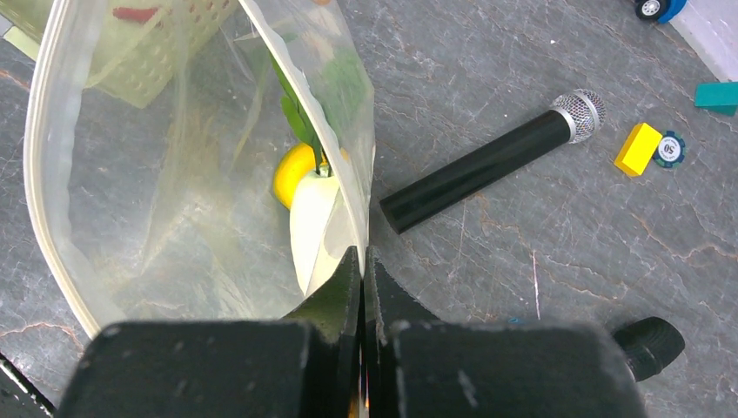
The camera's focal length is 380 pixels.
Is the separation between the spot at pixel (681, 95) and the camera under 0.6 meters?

yes

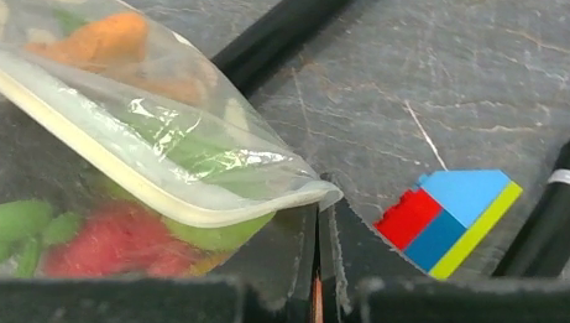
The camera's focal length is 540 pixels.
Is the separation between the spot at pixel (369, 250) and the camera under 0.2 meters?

yes

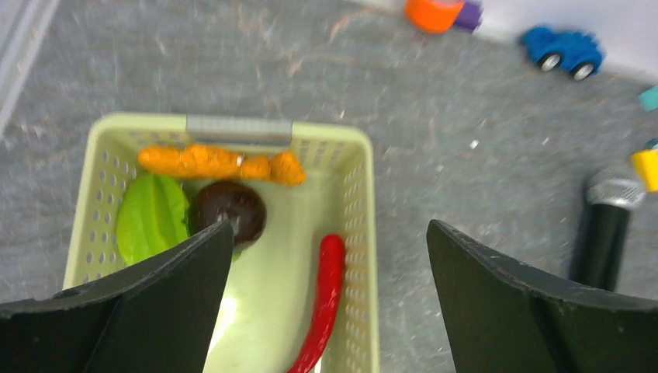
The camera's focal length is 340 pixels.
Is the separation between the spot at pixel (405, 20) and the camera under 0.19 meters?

no

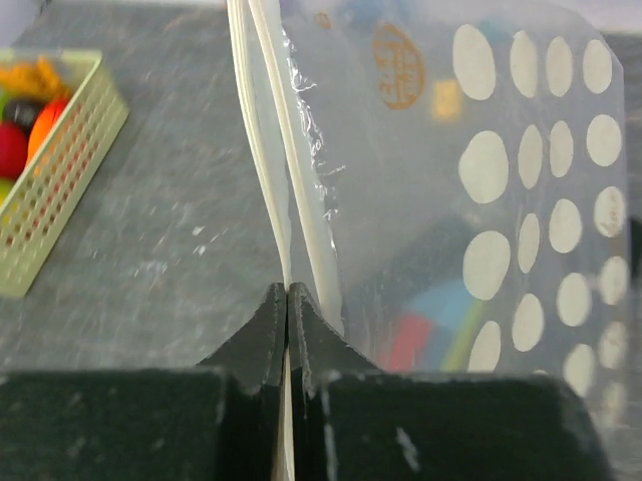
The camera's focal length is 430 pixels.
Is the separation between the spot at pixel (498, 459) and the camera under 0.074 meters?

yes

